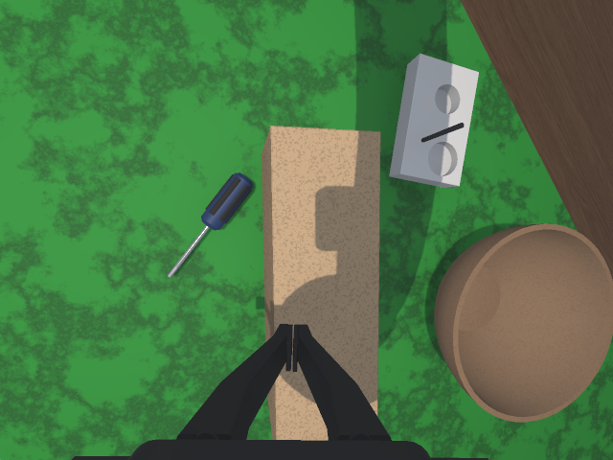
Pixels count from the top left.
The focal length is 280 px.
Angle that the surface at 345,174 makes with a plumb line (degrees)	90°
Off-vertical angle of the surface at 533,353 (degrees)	33°
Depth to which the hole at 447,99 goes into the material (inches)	0.5 inches
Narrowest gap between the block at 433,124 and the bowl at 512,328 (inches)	2.1 inches
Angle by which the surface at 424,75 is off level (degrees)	0°
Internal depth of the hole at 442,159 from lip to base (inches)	0.3 inches
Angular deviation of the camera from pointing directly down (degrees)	13°
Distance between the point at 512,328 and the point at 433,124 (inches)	9.2 inches
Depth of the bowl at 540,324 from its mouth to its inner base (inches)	2.8 inches
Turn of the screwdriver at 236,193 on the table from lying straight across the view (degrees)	52°
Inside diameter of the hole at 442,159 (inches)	1.3 inches
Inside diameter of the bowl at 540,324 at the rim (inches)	6.3 inches
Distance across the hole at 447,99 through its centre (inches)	1.1 inches
